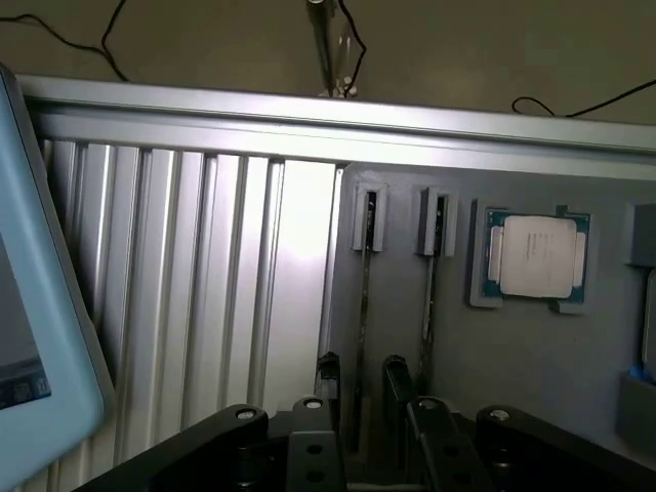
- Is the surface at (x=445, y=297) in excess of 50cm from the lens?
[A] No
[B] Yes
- A
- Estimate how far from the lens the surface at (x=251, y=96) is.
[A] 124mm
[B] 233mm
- B
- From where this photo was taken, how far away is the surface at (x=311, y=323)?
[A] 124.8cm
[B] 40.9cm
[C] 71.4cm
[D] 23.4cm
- D
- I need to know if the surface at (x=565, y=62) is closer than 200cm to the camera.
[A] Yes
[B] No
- A
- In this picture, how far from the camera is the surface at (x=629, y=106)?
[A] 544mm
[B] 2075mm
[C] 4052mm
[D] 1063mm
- D
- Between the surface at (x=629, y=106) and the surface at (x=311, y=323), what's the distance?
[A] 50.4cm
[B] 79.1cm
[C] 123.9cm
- C
